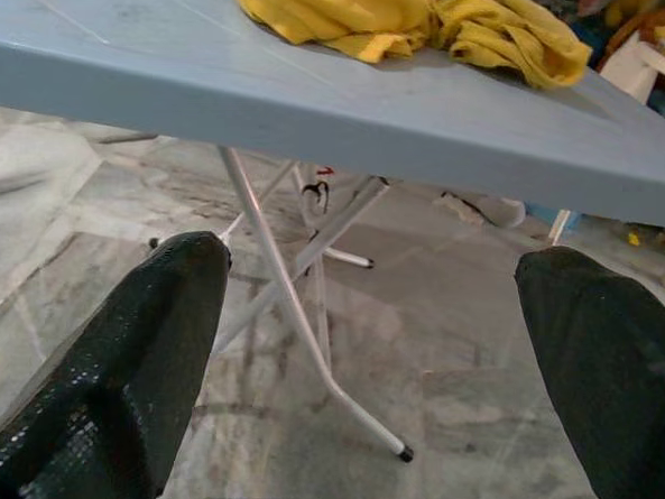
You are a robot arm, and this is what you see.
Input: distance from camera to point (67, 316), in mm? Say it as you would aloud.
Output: one thousand millimetres
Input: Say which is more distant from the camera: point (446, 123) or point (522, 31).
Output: point (522, 31)
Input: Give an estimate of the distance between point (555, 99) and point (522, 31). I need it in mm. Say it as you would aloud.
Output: seventy-six millimetres
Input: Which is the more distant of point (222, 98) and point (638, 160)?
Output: point (638, 160)
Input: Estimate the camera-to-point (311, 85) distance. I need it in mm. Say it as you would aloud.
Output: three hundred thirty-six millimetres
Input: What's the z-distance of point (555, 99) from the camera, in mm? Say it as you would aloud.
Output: four hundred sixty-eight millimetres
